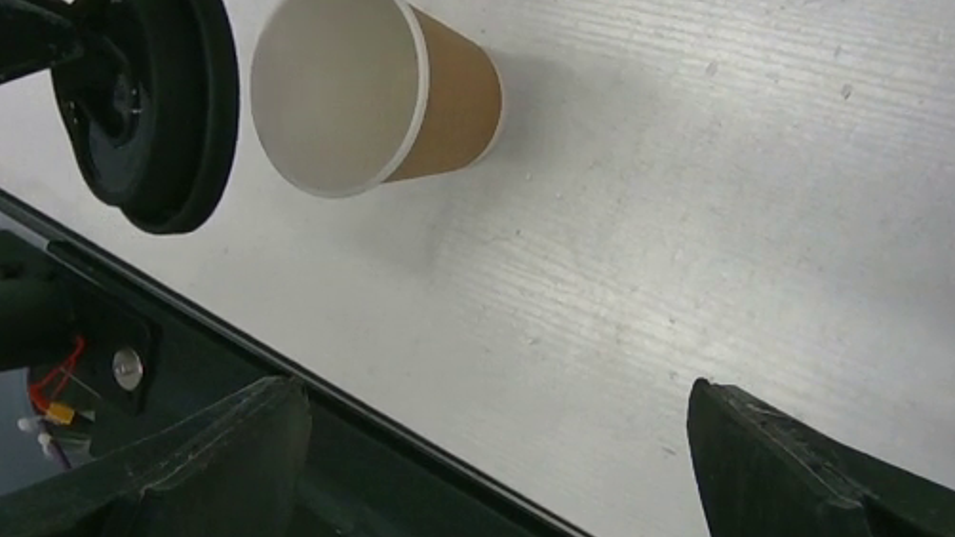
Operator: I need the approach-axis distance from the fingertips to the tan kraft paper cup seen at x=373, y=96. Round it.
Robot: 19 cm or so.
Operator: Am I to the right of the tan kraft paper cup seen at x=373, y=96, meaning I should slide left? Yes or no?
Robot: yes
